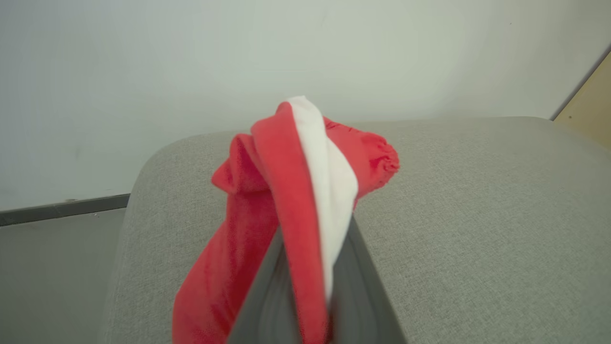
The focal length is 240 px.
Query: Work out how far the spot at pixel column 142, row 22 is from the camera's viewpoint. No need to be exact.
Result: Approximately 38 centimeters.
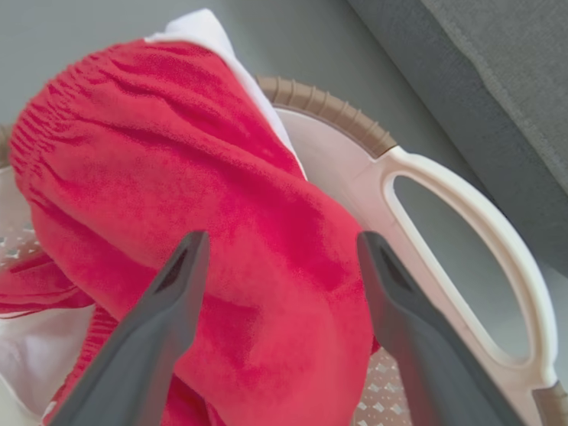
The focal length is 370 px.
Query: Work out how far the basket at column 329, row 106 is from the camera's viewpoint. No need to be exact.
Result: Approximately 16 centimeters.
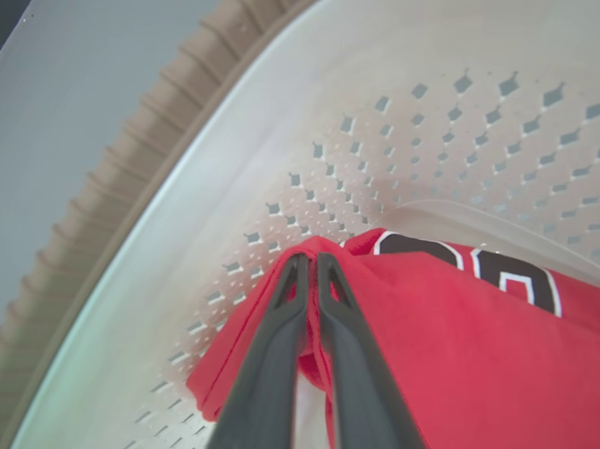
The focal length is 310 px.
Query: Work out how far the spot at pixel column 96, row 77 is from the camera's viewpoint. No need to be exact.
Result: Approximately 32 centimeters.
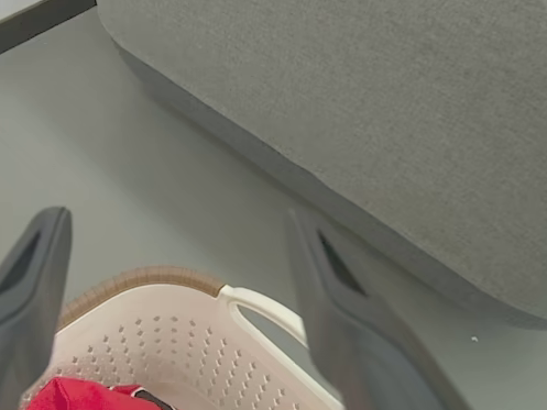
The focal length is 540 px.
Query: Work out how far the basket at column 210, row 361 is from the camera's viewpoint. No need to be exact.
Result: Approximately 38 centimeters.
